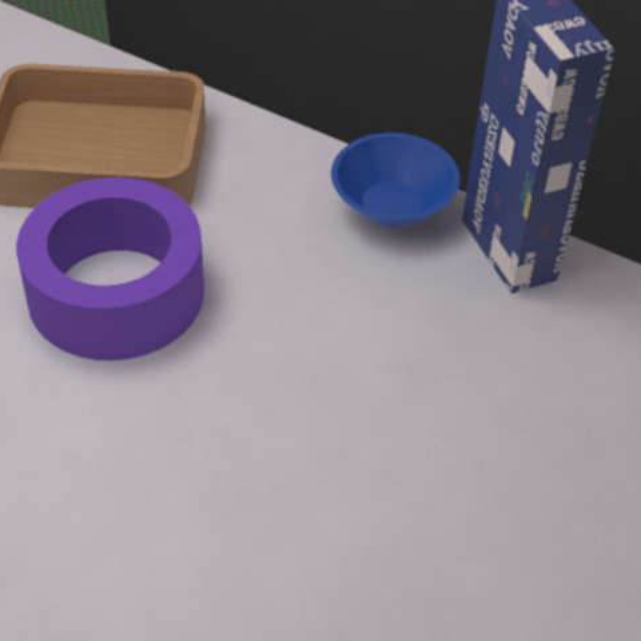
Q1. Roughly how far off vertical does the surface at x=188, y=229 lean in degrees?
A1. About 90 deg.

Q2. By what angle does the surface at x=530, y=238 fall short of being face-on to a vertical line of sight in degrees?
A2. About 90 deg.

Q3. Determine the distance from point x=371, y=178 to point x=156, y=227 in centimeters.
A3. About 16.0 cm.

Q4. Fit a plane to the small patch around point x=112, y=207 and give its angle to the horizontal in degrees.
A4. About 90 deg.

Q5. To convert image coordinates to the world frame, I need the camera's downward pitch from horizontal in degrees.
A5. About 48 deg.

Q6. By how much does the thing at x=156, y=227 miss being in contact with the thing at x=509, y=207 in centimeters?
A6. About 18.1 cm.

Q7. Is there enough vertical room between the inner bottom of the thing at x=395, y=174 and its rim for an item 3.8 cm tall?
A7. No.

